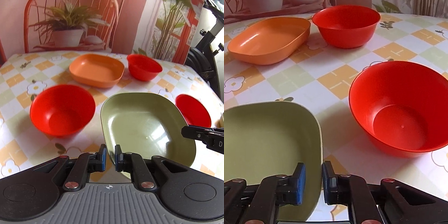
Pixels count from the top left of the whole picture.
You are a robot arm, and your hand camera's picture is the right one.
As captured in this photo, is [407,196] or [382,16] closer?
[407,196]

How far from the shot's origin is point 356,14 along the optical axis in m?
0.354

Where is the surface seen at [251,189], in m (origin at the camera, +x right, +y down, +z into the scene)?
(-0.039, 0.036, 0.082)

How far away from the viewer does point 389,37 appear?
35.5cm

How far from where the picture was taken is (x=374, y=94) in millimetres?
226

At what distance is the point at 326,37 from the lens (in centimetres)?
31.5

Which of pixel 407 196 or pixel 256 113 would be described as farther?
pixel 256 113

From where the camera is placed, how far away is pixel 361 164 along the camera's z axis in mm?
196

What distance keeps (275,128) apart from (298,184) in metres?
0.107

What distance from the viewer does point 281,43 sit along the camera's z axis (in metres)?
0.361

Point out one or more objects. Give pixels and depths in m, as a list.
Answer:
- orange plate (269, 40): 0.373 m
- pale green plate (258, 141): 0.188 m
- large red bowl (405, 109): 0.233 m

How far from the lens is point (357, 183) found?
0.091 meters

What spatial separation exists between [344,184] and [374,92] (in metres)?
0.147

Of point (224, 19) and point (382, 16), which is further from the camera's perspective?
point (224, 19)

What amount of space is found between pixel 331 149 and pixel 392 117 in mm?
79

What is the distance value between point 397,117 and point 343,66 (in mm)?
121

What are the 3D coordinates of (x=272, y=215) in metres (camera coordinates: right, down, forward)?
(-0.021, 0.036, 0.061)

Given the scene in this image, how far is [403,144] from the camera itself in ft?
0.674
